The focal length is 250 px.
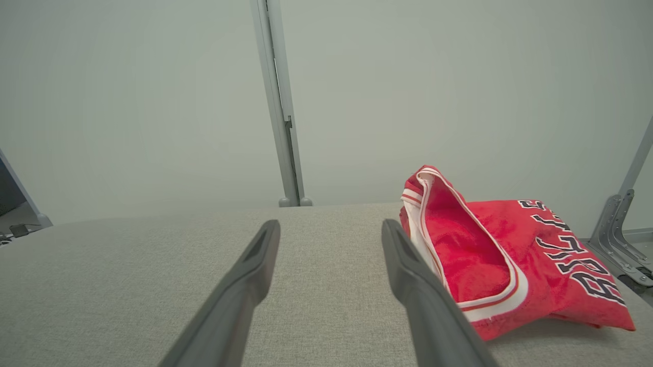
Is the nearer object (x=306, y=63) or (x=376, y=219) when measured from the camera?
(x=376, y=219)

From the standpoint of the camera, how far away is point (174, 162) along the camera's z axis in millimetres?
828

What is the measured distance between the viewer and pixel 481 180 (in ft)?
2.502

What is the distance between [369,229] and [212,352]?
1.183ft

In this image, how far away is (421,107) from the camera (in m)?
0.687

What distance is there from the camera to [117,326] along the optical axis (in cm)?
26.9

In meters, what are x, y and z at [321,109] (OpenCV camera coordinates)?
(-0.011, -0.269, 0.715)

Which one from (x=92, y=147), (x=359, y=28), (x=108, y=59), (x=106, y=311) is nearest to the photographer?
(x=106, y=311)

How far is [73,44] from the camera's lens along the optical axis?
26.78 inches

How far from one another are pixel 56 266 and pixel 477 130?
964 millimetres

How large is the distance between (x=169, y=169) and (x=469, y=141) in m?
0.945

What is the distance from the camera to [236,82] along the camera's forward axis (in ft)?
2.332

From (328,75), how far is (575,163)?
30.05 inches

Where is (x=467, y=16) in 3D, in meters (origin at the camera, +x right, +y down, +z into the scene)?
(0.340, -0.448, 0.582)

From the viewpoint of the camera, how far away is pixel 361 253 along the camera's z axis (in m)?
0.348

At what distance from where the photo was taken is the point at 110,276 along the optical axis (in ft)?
1.139

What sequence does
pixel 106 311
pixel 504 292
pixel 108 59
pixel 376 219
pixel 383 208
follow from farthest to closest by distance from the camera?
pixel 108 59
pixel 383 208
pixel 376 219
pixel 106 311
pixel 504 292

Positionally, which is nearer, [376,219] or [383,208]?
[376,219]

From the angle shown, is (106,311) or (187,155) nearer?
(106,311)

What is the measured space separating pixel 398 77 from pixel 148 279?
693 mm

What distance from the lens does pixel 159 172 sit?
0.846 metres

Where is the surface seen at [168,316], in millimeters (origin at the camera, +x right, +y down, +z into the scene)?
(-174, 126, 277)

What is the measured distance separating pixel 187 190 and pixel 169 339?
72.2cm
